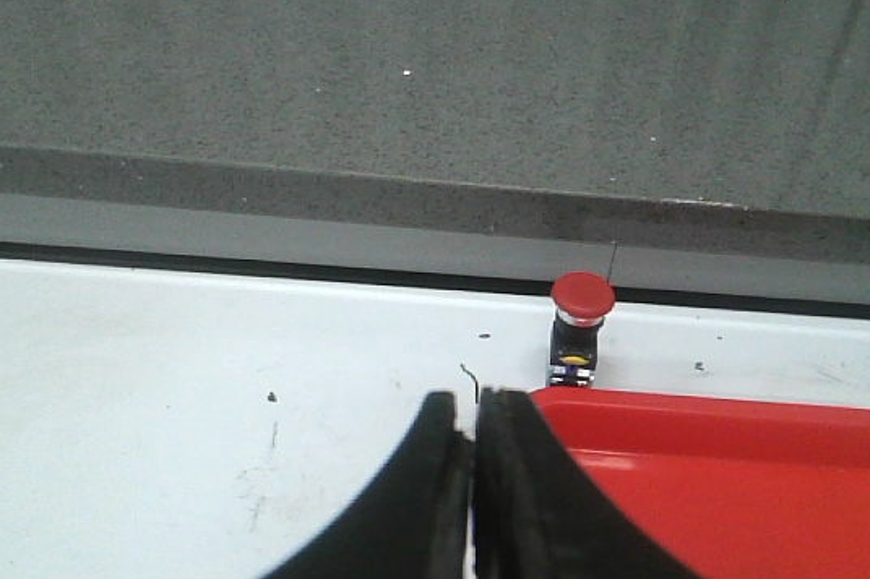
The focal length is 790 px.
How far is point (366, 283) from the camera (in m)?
0.589
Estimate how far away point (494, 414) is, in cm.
11.1
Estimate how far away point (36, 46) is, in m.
0.632
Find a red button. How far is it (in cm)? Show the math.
Location: (583, 294)
Opposite edges: (552, 295), (614, 295)
Span in the image = 614 − 552 = 62 px
Real span ≈ 3.7 cm
Distance from the camera = focal length × real span / span in the image = 790 × 3.7 / 62 = 47.1 cm
